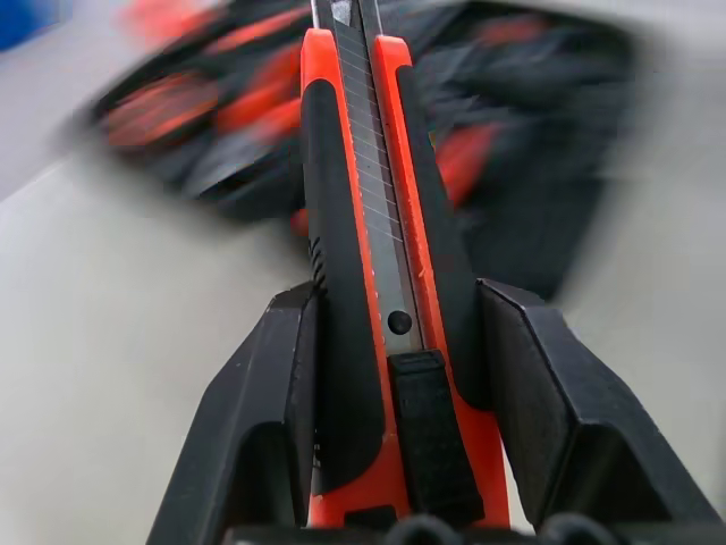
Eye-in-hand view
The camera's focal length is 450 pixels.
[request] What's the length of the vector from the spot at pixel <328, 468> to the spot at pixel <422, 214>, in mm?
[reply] ~53 millimeters.
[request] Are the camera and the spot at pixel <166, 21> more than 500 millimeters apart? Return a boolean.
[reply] False
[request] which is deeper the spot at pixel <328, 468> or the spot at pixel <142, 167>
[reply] The spot at pixel <142, 167>.
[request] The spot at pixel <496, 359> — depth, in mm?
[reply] ~78 millimeters.
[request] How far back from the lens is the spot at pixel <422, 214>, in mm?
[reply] ~96 millimeters.
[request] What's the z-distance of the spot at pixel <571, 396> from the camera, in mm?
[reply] ~57 millimeters.
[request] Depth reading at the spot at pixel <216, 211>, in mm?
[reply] ~218 millimeters.
